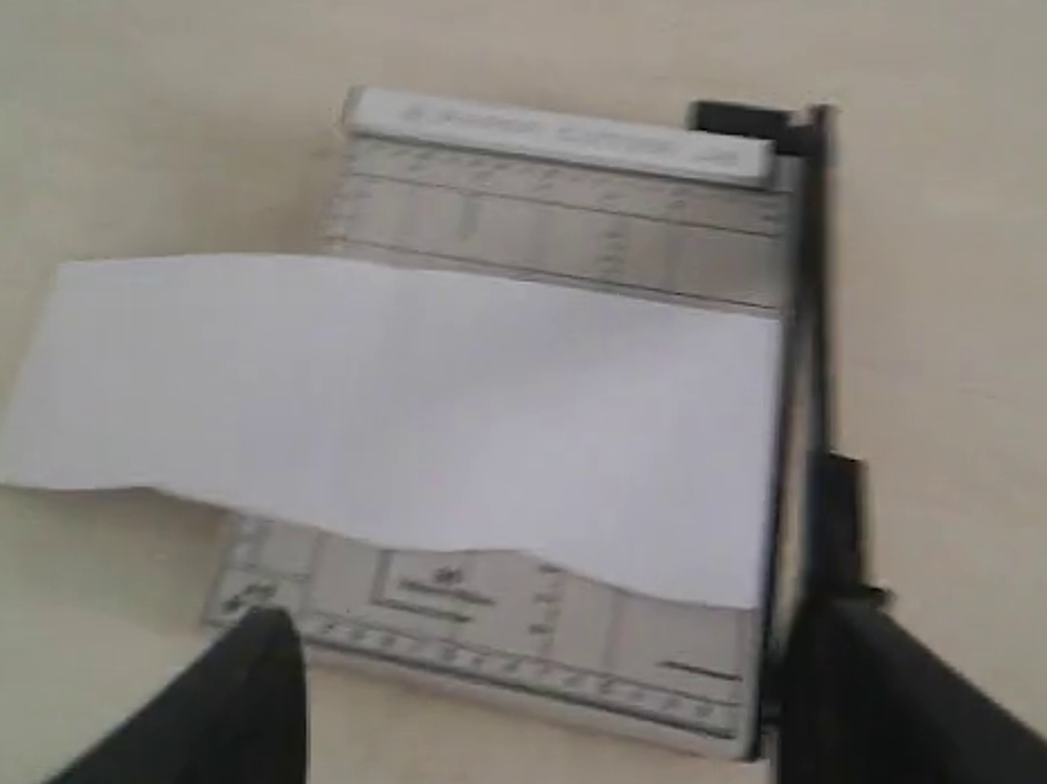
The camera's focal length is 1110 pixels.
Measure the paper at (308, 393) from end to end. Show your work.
Real size ≈ 29.1 cm
Edge pixels: (32, 350), (768, 467)
Size in the image = √((768 − 32)² + (467 − 350)²) = 745 px
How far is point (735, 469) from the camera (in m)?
0.378
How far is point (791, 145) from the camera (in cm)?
43.2
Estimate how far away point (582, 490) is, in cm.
37.7
